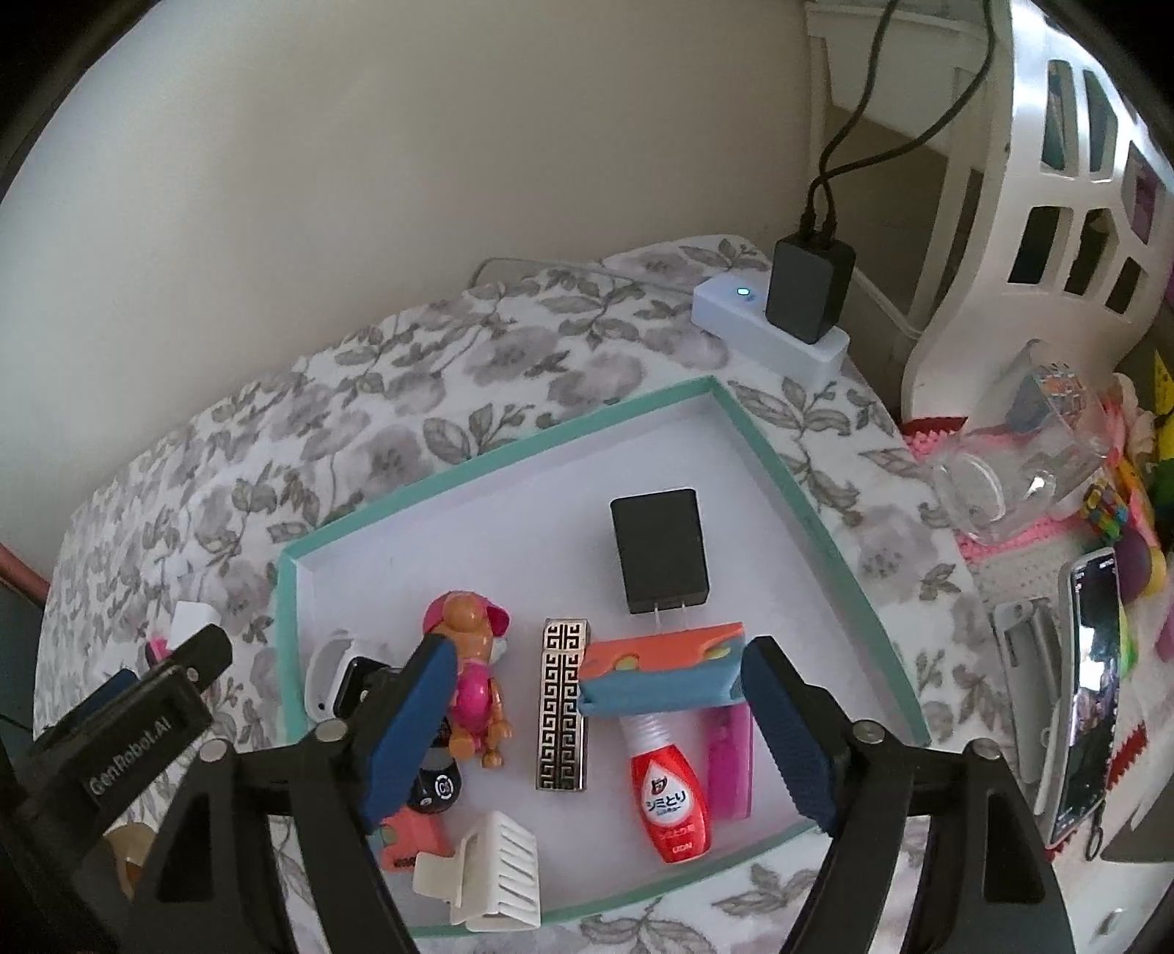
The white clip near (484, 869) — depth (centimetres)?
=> Roughly 13.1 centimetres.
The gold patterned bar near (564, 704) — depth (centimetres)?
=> Roughly 18.6 centimetres.
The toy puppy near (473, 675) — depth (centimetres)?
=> Roughly 17.8 centimetres.
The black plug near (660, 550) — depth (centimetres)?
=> Roughly 20.3 centimetres.
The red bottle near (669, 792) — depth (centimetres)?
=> Roughly 15.7 centimetres.
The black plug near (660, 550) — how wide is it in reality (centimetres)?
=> Roughly 3.9 centimetres.
